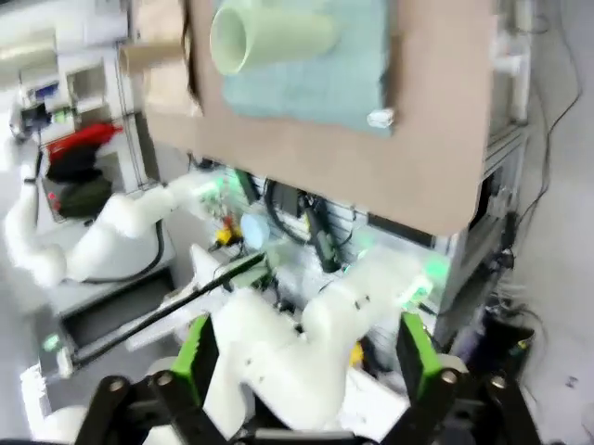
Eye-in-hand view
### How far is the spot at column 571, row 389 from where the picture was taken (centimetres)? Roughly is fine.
108

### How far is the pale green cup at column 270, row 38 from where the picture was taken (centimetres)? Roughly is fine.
35

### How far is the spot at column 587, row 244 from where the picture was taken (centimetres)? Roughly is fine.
92

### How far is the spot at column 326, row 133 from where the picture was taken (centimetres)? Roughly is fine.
53

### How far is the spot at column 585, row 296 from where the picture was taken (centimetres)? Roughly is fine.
97

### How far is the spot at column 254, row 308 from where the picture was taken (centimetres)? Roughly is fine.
54

